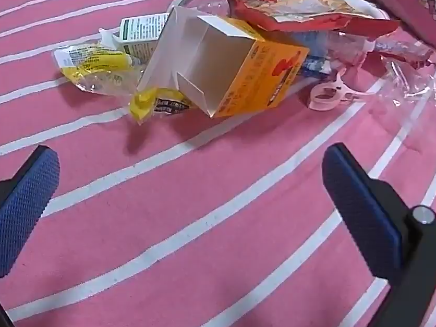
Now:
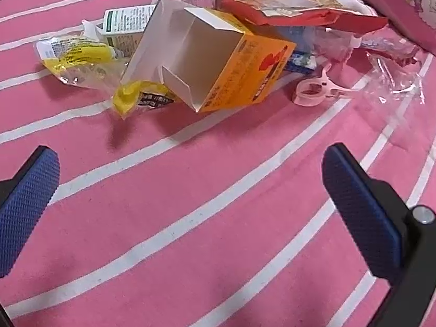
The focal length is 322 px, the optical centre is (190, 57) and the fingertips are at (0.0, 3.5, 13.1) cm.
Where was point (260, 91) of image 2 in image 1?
[274, 96]
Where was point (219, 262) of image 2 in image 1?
[234, 262]
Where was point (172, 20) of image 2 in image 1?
[186, 27]
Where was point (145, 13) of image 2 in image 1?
[160, 21]
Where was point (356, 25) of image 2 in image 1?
[368, 29]
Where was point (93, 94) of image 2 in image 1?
[110, 100]
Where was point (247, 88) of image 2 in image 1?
[262, 93]
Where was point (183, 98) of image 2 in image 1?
[198, 104]
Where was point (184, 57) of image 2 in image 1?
[198, 63]
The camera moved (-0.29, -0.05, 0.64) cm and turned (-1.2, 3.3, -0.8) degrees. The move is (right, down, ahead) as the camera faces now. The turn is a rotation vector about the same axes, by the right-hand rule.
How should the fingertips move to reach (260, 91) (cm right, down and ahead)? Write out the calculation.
In image 1: (274, 96)
Lens distortion: small
With the camera's turn undone = (274, 96) rotated by (1.2, -3.3, 0.8) degrees = (254, 90)
Disparity in x = 254 - 260 = -6 px, too small to triangulate
Depth by eye ≈ 30.0 cm
Right of the camera ≈ 6.7 cm
Down from the camera ≈ 3.3 cm
Offset = (right, down, depth) - fingertips = (6.7, 3.3, 30.0) - (0.0, 3.5, 13.1) = (6.7, -0.2, 16.9) cm
Is that point where the fingertips would close? no
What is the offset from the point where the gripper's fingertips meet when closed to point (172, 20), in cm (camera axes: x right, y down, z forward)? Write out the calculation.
In image 1: (186, 27)
Lens distortion: small
With the camera's turn undone = (186, 27) rotated by (1.2, -3.3, 0.8) degrees = (168, 20)
Disparity in x = 168 - 172 = -4 px, too small to triangulate
Depth by eye ≈ 21.9 cm
Right of the camera = (x - centre x) * depth / focal length = (172 - 190) * 21.9 / 322 = -1.2 cm
Down from the camera = (y - centre y) * depth / focal length = (20 - 57) * 21.9 / 322 = -2.5 cm
Offset = (right, down, depth) - fingertips = (-1.2, -2.5, 21.9) - (0.0, 3.5, 13.1) = (-1.2, -6.0, 8.8) cm
Is that point where the fingertips would close? no
